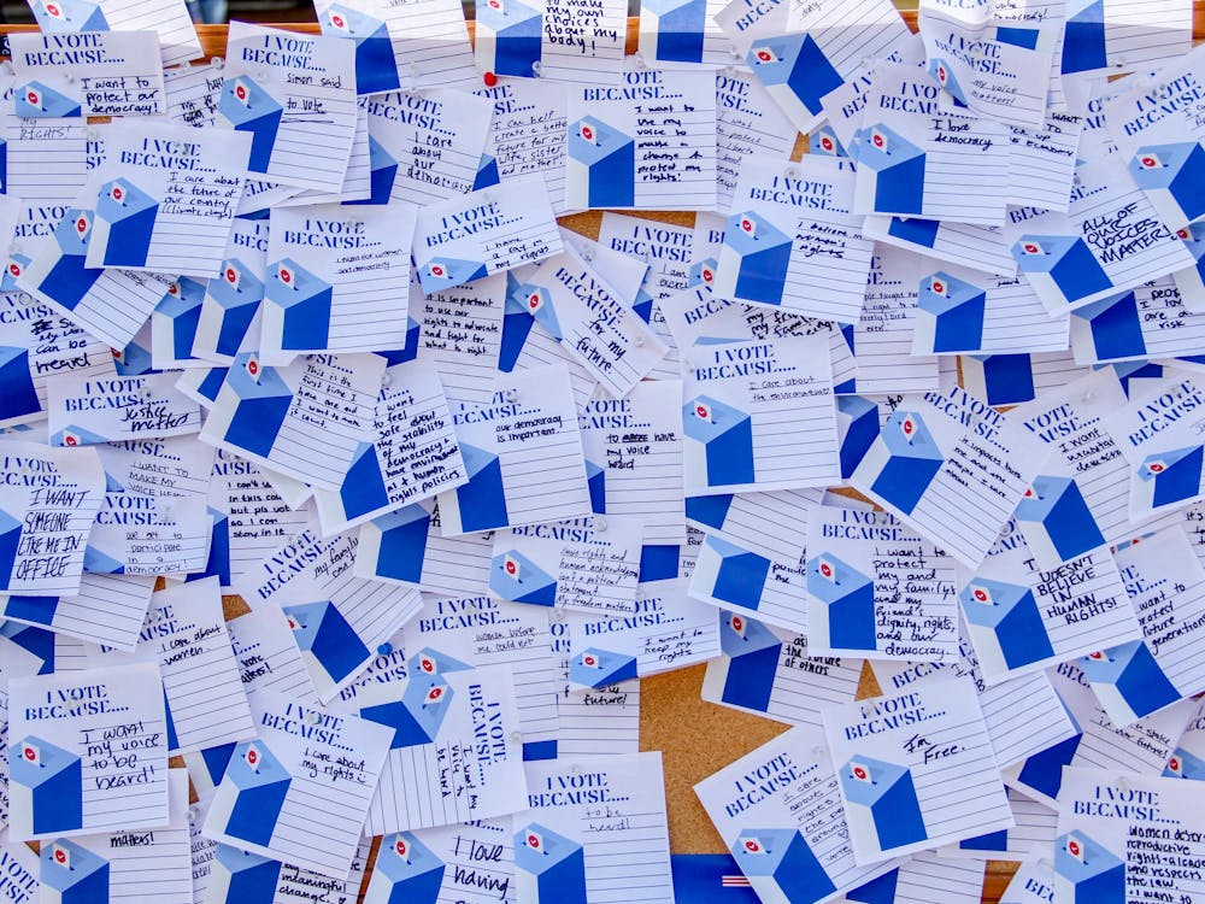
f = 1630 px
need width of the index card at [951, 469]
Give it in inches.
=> From the image, the width of the index card at [951, 469] is estimated at 3.0 in.
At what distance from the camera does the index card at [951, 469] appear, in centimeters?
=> Seen from the camera, the index card at [951, 469] lies at a depth of 81.9 cm.
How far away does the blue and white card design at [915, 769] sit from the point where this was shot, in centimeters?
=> The camera sees the blue and white card design at [915, 769] at a depth of 83.0 cm.
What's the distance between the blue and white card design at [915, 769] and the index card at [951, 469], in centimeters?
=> The distance from the blue and white card design at [915, 769] to the index card at [951, 469] is 15.4 cm.
